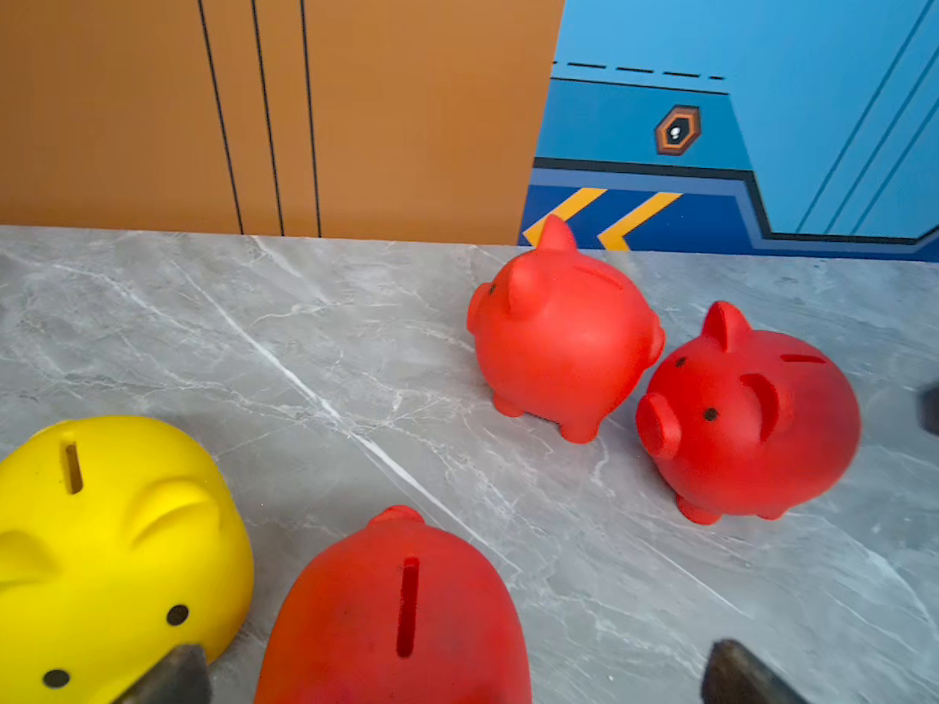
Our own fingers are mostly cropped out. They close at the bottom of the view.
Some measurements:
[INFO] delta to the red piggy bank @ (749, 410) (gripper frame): Right by 5.9 in, down by 1.8 in, forward by 6.6 in
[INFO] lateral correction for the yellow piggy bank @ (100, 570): Left
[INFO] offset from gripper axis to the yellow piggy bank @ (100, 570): Left by 4.6 in, down by 1.6 in
